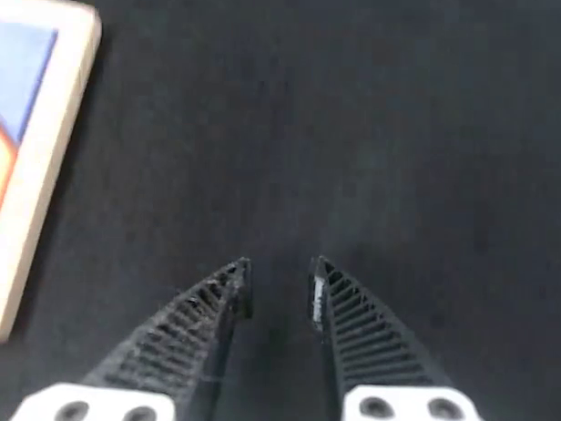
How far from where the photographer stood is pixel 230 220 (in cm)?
14.7

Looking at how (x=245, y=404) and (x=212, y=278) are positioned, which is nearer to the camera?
(x=212, y=278)

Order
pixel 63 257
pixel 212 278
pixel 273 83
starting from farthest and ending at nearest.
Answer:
pixel 273 83
pixel 63 257
pixel 212 278

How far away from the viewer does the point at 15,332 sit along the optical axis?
132mm

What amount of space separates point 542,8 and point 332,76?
0.105m

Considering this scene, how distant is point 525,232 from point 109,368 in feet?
0.500

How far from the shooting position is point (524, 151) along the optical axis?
168 mm

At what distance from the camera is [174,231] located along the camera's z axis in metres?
0.144

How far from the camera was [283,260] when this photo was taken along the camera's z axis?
147 millimetres

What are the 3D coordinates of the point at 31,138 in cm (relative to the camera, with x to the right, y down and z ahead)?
(-8.3, -2.4, 13.8)

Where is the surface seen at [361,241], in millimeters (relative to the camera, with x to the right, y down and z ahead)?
(30, 11, 152)

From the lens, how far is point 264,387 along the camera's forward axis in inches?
5.49

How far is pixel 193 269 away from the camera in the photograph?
0.467 feet

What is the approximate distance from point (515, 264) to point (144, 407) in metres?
0.142

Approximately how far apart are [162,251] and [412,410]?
0.312ft

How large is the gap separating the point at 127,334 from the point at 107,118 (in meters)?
0.076

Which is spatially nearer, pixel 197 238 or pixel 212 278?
pixel 212 278

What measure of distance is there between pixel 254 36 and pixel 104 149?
0.072 metres

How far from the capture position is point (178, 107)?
0.152 metres

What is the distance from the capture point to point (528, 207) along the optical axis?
0.164 meters

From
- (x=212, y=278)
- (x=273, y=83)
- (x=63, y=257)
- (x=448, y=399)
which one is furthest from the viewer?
(x=273, y=83)

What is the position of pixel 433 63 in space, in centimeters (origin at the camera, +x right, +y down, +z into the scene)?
(6.3, -6.1, 17.1)
